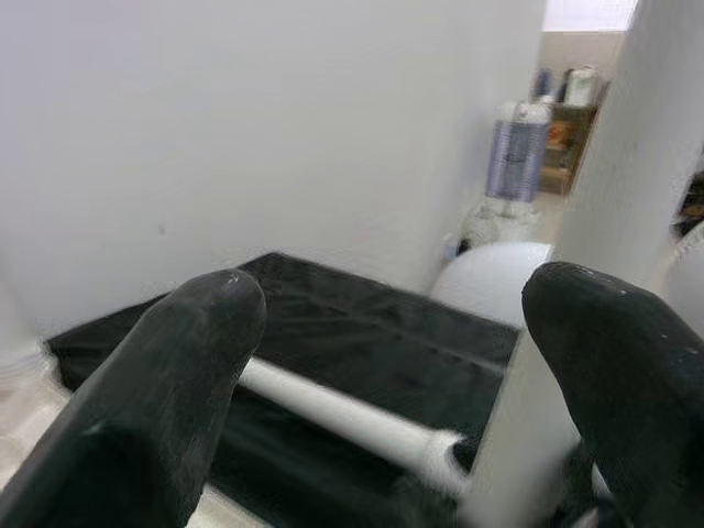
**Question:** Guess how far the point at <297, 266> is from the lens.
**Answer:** It's 82.1 centimetres away.

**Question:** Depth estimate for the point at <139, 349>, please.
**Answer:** Maybe 6.4 centimetres.

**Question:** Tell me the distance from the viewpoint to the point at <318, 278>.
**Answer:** It's roughly 78.5 centimetres from the lens.

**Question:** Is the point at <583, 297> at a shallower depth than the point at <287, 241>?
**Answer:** Yes.

